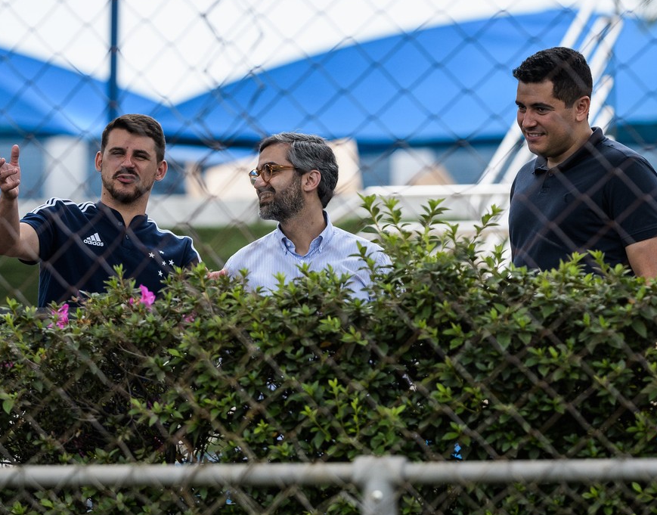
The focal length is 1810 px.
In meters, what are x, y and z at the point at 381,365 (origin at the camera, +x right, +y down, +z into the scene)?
(0.12, 0.25, 4.27)

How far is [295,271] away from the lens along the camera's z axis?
6.57m

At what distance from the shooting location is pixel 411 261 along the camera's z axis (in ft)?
14.9

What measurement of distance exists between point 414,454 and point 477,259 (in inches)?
22.7

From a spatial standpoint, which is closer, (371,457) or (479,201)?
(371,457)

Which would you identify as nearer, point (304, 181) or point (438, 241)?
point (438, 241)

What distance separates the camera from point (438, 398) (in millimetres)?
4240

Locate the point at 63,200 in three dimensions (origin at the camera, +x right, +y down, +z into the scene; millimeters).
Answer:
(-967, -207, 6613)

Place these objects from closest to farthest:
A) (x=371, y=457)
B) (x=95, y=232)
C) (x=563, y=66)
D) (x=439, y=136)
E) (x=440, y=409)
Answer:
(x=371, y=457) < (x=440, y=409) < (x=563, y=66) < (x=95, y=232) < (x=439, y=136)

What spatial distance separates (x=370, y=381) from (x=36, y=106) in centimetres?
718

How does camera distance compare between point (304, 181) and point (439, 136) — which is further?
point (439, 136)

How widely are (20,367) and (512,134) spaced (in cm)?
349

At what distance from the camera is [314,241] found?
6.89 m

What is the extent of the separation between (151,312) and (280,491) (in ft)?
2.19

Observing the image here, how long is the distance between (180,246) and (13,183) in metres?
1.33

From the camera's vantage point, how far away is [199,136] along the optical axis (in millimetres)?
4506

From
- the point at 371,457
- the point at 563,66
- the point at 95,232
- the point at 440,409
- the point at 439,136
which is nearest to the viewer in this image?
the point at 371,457

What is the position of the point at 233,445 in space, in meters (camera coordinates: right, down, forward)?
(-0.23, 0.45, 4.36)

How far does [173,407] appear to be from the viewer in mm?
4479

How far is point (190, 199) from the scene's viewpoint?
12866 millimetres

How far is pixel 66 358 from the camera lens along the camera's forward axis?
469 centimetres

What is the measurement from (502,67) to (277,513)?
3.88 ft

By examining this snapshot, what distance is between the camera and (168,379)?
4.57 m
